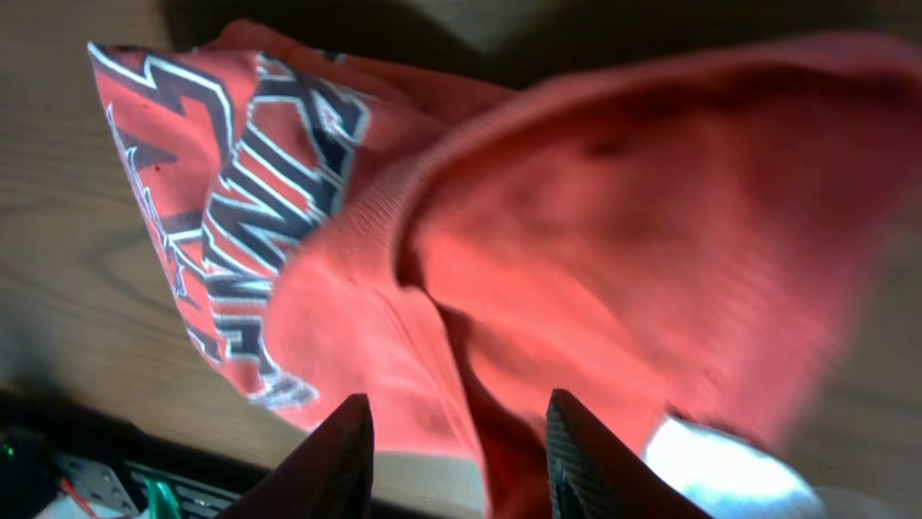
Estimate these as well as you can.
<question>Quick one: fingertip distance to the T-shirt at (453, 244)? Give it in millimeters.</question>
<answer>Approximately 47 mm.</answer>
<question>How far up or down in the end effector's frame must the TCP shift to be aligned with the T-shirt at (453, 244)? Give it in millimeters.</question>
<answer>24 mm up.</answer>
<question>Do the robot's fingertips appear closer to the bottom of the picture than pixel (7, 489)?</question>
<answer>No.</answer>
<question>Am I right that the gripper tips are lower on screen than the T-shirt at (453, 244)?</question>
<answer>Yes.</answer>
